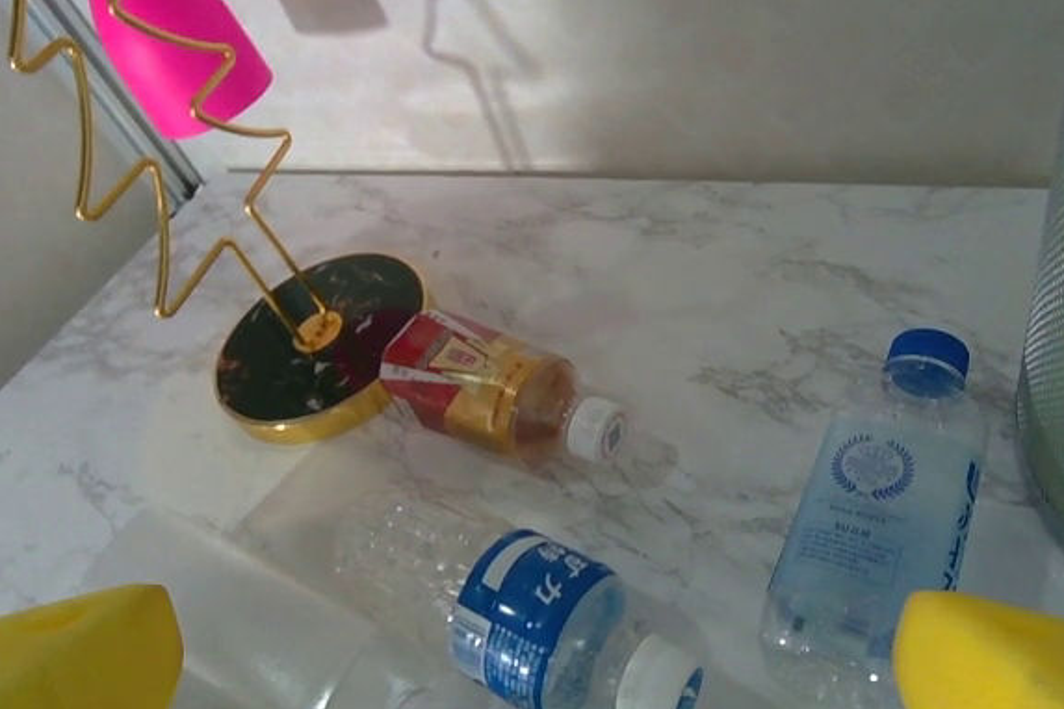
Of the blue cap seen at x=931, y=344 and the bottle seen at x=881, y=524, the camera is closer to the bottle.
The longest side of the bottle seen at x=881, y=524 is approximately 160mm.
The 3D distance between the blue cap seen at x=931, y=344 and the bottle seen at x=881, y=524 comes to 99mm.
